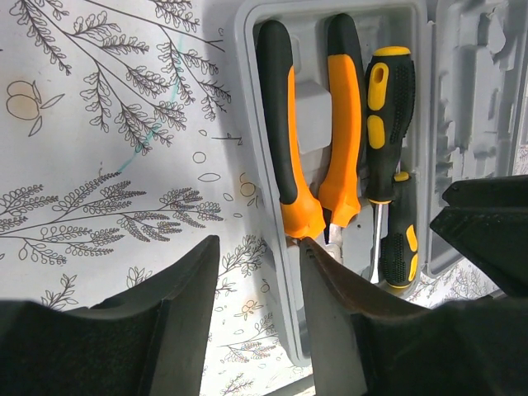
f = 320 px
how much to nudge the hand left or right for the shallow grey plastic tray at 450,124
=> Right by 140mm
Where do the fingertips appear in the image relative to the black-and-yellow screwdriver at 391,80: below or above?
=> Below
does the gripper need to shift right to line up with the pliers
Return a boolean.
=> True
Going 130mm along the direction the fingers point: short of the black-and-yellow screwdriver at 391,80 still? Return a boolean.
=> False
